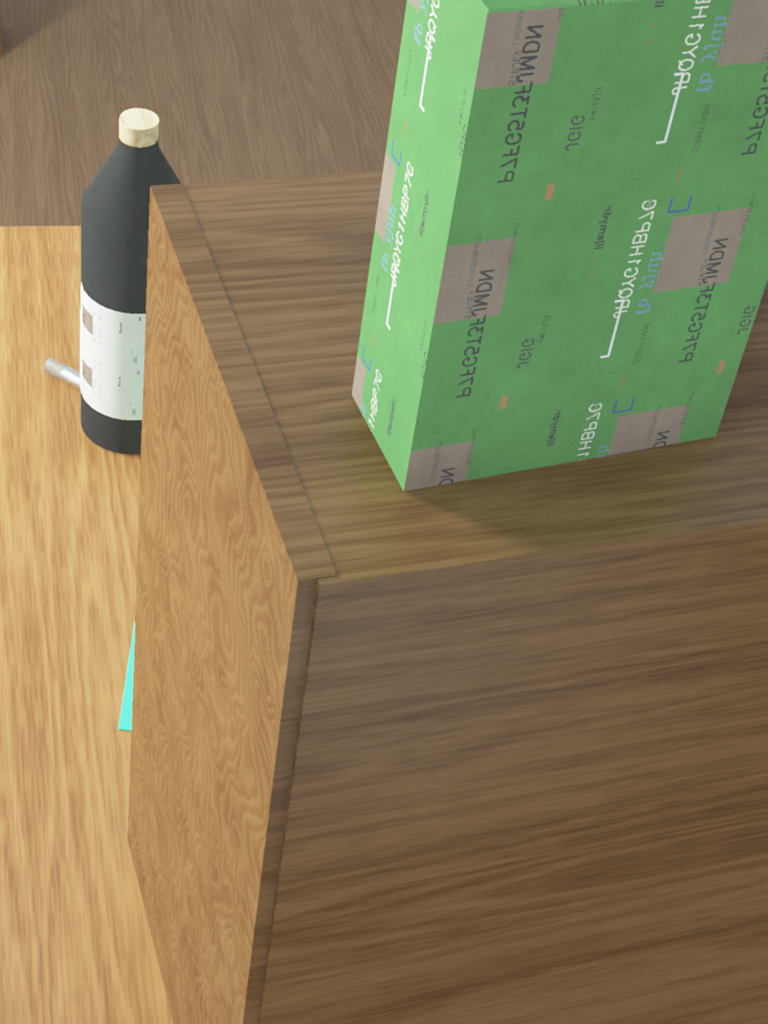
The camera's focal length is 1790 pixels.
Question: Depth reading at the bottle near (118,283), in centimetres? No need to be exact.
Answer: 144 cm

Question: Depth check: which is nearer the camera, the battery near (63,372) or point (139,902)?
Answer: point (139,902)

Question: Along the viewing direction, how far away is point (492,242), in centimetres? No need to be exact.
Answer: 68 cm

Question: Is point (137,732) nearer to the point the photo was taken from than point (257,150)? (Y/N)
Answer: Y

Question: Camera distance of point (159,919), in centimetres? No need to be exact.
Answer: 118 cm

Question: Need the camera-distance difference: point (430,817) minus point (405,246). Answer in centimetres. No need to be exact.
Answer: 15 cm

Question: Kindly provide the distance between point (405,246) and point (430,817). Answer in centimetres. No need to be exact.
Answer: 29 cm

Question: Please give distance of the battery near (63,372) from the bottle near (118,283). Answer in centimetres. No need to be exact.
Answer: 20 cm

